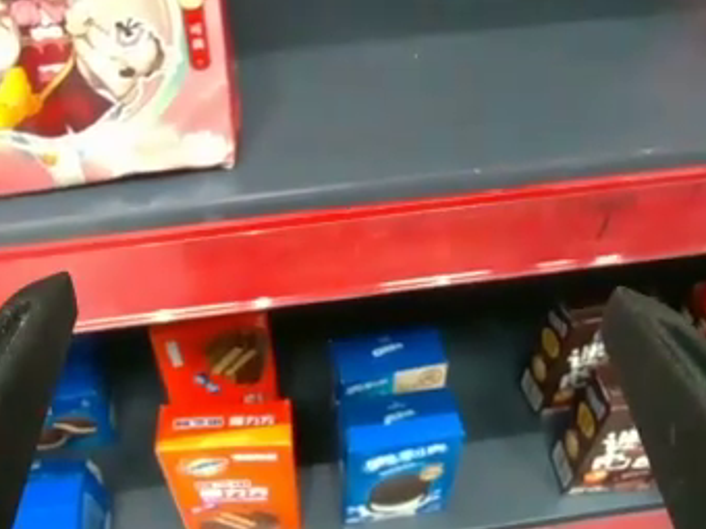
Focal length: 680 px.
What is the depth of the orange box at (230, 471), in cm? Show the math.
Actual size: about 9.7 cm
Edges: (165, 474), (296, 470)
Size in pixels = sqrt((296 - 165)^2 + (474 - 470)^2) = 131 px
Distance from the camera = focal length * actual size / size in pixels = 680 * 9.7 / 131 = 50.4 cm
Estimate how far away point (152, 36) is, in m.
0.242
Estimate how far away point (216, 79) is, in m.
0.258
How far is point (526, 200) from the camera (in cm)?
29.0
